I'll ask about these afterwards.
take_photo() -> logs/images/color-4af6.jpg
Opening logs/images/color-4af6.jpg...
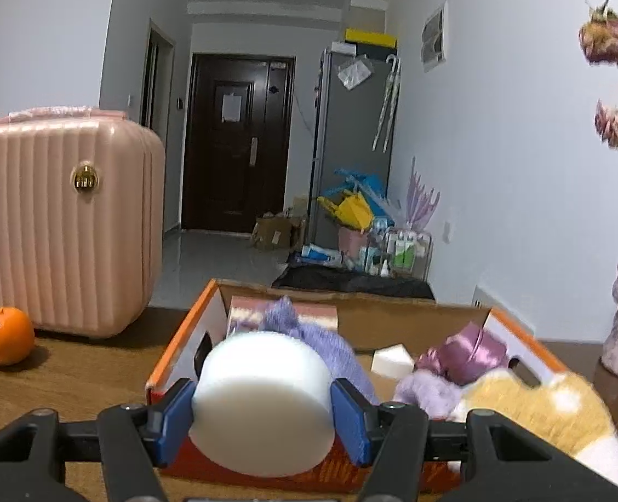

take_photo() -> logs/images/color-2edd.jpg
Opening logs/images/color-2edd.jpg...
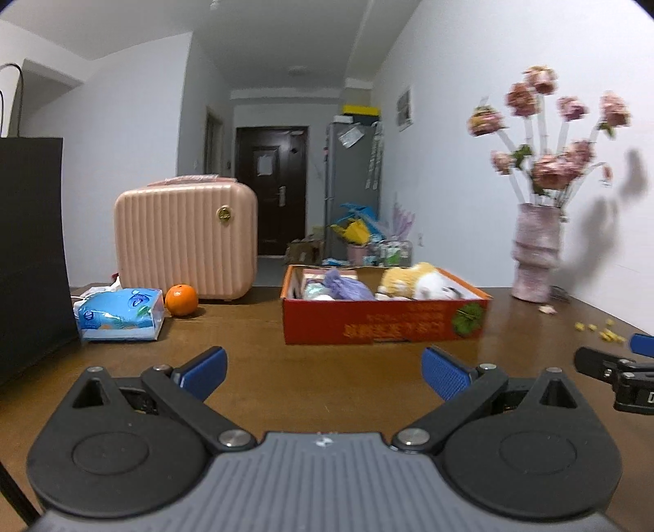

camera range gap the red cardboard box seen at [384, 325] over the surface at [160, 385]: 14.1in
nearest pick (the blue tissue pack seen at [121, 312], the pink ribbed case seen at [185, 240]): the blue tissue pack
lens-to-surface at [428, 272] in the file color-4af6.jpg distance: 79.5in
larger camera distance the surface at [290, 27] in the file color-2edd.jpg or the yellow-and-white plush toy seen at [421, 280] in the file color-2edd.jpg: the surface at [290, 27] in the file color-2edd.jpg
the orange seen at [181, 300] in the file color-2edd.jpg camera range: 19.9in
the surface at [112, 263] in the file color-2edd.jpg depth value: 102.1in
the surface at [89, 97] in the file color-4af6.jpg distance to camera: 89.0in
